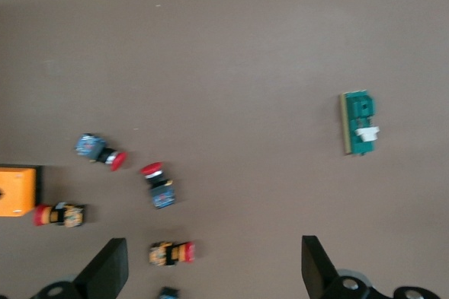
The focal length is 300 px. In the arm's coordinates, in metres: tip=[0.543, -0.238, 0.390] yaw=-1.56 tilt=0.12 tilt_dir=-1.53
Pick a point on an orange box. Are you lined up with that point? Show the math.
Orange box: pixel (14, 185)
Spot straight below the gripper: (205, 147)
Error right in the picture ~ -0.301 m
Error up in the picture ~ -0.041 m
Picture right, in the arm's axes = (cos(yaw), sin(yaw)) = (cos(-1.56), sin(-1.56)) = (0.011, -1.000)
Picture up, in the arm's axes = (-sin(yaw), cos(yaw)) = (1.000, 0.011)
Move = error right * picture right + error up * picture up = -0.301 * (0.011, -1.000) + (-0.041) * (1.000, 0.011) = (-0.044, 0.301) m
Target = tip + move = (0.543, -0.238) + (-0.044, 0.301) = (0.499, 0.063) m
Distance to move = sqrt((-0.044)**2 + 0.301**2) = 0.304 m
Lined up (within 0.02 m)? 0.304 >= 0.02, so no
